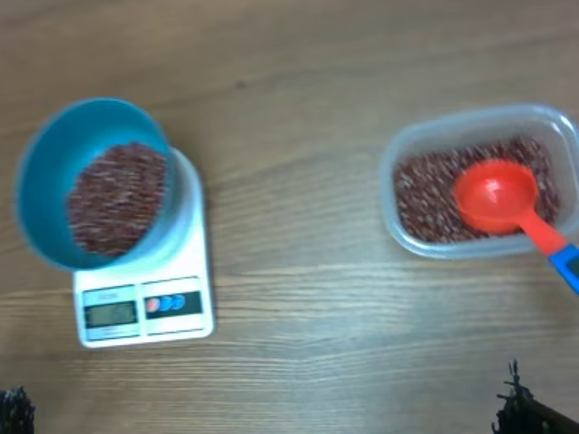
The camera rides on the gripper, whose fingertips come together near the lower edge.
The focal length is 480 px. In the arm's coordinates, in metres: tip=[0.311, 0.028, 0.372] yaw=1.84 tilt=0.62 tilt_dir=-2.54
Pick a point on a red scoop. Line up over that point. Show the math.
Red scoop: pixel (496, 187)
Spot straight below the gripper: (359, 338)
Gap right in the image ~ 0.121 m
Gap up in the image ~ 0.130 m
Image right, in the arm's axes = (cos(yaw), sin(yaw)) = (cos(1.84), sin(1.84)) = (-0.266, 0.964)
Image up, in the arm's axes = (-sin(yaw), cos(yaw)) = (-0.964, -0.266)
Move = gap right * image right + gap up * image up = 0.121 * (-0.266, 0.964) + 0.130 * (-0.964, -0.266) = (-0.158, 0.082) m
New position = tip + move = (0.311, 0.028) + (-0.158, 0.082) = (0.153, 0.110) m
Distance to move = sqrt((-0.158)**2 + 0.082**2) = 0.178 m
Lined up already (within 0.02 m)? 0.178 >= 0.02, so no
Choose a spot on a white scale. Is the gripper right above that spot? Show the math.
White scale: pixel (144, 296)
Spot straight below the gripper: (359, 338)
Gap right in the image ~ -0.222 m
Gap up in the image ~ 0.041 m
Image right, in the arm's axes = (cos(yaw), sin(yaw)) = (cos(1.84), sin(1.84)) = (-0.266, 0.964)
Image up, in the arm's axes = (-sin(yaw), cos(yaw)) = (-0.964, -0.266)
Move = gap right * image right + gap up * image up = -0.222 * (-0.266, 0.964) + 0.041 * (-0.964, -0.266) = (0.020, -0.225) m
New position = tip + move = (0.311, 0.028) + (0.020, -0.225) = (0.331, -0.197) m
Distance to move = sqrt(0.020**2 + (-0.225)**2) = 0.226 m
Lined up (within 0.02 m)? 0.226 >= 0.02, so no
